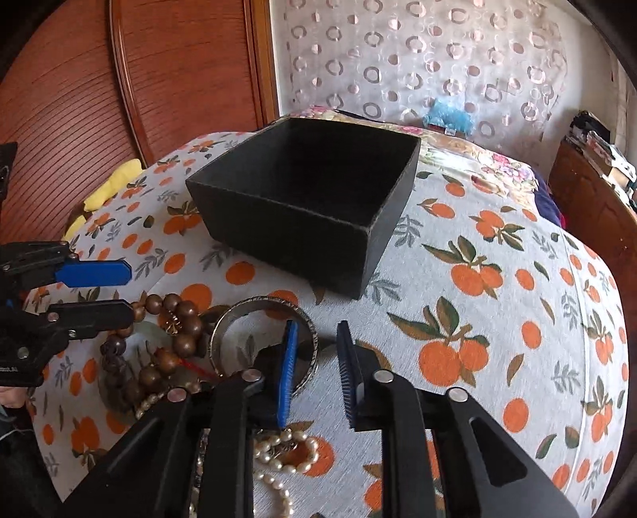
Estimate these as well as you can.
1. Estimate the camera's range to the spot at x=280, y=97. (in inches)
74.0
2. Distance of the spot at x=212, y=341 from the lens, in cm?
12.0
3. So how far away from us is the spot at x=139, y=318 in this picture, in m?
0.132
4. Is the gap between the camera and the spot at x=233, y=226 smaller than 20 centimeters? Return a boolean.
True
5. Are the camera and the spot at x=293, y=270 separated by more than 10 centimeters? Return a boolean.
True
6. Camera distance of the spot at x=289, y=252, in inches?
5.4
